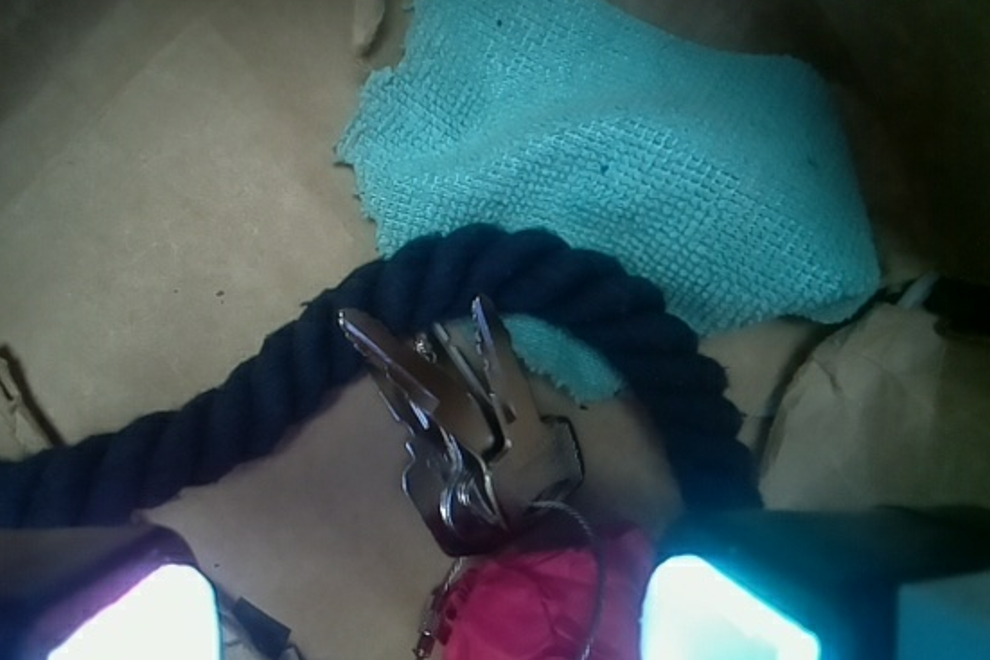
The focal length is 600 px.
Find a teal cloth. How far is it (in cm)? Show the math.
Pixel: (622, 151)
Endpoints: (388, 68), (879, 264)
Size in the image = √((879 − 388)² + (264 − 68)²) = 529 px
Physical size ≈ 10.2 cm
Depth = focal length × physical size ÷ size in the image = 600 × 10.2 ÷ 529 = 11.6 cm
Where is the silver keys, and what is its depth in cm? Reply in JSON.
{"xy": [453, 416], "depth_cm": 12.0}
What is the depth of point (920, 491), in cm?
11.3
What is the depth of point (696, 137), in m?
0.108
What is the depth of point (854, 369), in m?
0.126
